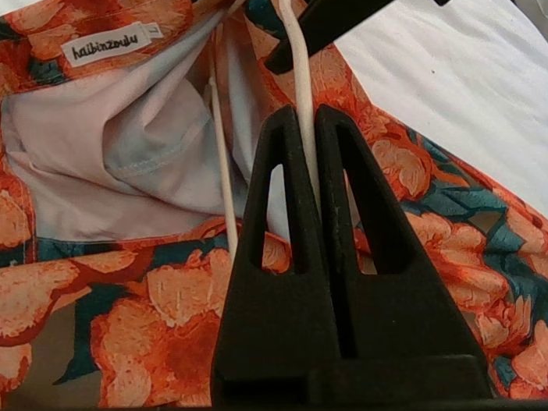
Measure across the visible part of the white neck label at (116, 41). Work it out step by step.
Real size: about 5.6 cm
Opposite edges: (64, 56), (160, 30)
Size in pixels = sqrt((160 - 64)^2 + (56 - 30)^2) = 99 px
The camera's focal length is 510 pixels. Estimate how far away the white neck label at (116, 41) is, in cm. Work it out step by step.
Depth = focal length * real size / size in pixels = 510 * 5.6 / 99 = 28.8 cm
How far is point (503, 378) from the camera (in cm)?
34.3
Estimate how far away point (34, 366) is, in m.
0.241
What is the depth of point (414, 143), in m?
0.397
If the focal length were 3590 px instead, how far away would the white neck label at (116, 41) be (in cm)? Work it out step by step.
Depth = focal length * real size / size in pixels = 3590 * 5.6 / 99 = 203.1 cm
